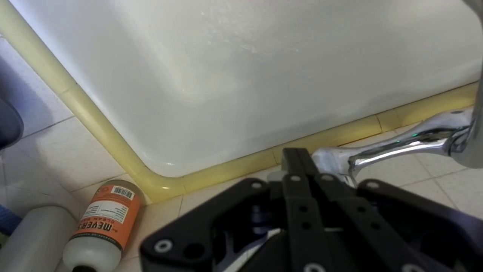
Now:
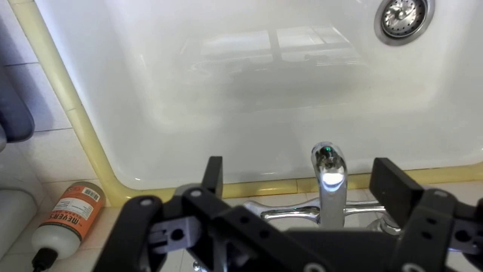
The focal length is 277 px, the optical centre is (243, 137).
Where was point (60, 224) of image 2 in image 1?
[90, 234]
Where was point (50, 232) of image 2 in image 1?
[81, 246]
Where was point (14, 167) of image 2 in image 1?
[35, 180]
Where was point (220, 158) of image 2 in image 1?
moved
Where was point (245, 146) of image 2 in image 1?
[293, 92]
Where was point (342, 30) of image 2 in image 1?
out of view
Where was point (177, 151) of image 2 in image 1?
[212, 121]
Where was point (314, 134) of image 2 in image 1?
[385, 51]
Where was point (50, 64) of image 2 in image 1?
[17, 34]
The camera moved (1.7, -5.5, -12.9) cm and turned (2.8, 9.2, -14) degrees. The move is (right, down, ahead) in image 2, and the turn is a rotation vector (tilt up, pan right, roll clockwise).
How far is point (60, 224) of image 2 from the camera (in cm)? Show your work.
Match in image 1: (90, 234)
Lens distortion: small
With the camera's turn undone = (90, 234) rotated by (-2.8, -9.2, 14) degrees = (-2, 210)
Parallax in x = -2 - 60 = -62 px
Pixels from centre = -2 - 243 = -245 px
Depth = (focal length * move right - pixels from centre * move ahead) / parallax = (277 * 1.7 - (-245) * (-12.9)) / (-62) = (470.9 - 3160.5) / (-62) = -2689.6 / (-62) = 43.4 cm
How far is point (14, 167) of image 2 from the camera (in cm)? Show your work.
Match in image 1: (35, 180)
Lens distortion: small
With the camera's turn undone = (35, 180) rotated by (-2.8, -9.2, 14) degrees = (-53, 136)
Parallax in x = -53 - 14 = -67 px
Pixels from centre = -53 - 243 = -296 px
Depth = (focal length * move right - pixels from centre * move ahead) / parallax = (277 * 1.7 - (-296) * (-12.9)) / (-67) = (470.9 - 3818.4) / (-67) = -3347.5 / (-67) = 50.0 cm
